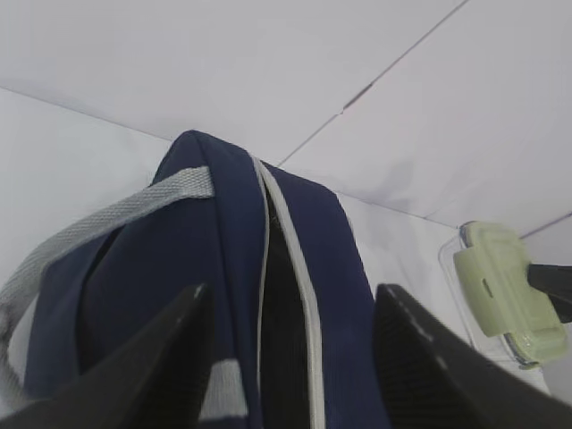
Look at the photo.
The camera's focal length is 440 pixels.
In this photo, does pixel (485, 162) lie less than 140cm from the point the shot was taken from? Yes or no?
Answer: Yes
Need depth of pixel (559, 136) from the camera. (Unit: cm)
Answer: ~63.4cm
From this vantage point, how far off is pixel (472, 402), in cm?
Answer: ~6.7cm
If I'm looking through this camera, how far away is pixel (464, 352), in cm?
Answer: ~8.4cm
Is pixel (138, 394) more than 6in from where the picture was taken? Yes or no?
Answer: No
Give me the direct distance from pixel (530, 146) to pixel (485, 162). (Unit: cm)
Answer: ~6.2cm
